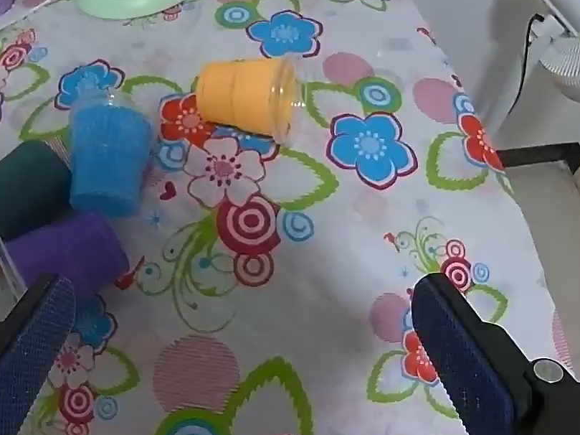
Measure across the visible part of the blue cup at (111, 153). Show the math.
Physical size ≈ 6.2 cm
Opposite edges: (70, 153), (149, 154)
Size in pixels = sqrt((149 - 70)^2 + (154 - 153)^2) = 79 px
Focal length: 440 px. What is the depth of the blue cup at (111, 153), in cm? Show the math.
Distance = focal length * physical size / size in pixels = 440 * 6.2 / 79 = 34.5 cm
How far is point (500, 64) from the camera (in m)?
0.860
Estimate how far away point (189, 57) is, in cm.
46.7
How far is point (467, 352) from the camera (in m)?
0.079
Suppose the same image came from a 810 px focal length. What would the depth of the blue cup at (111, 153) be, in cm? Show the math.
Distance = focal length * physical size / size in pixels = 810 * 6.2 / 79 = 63.6 cm
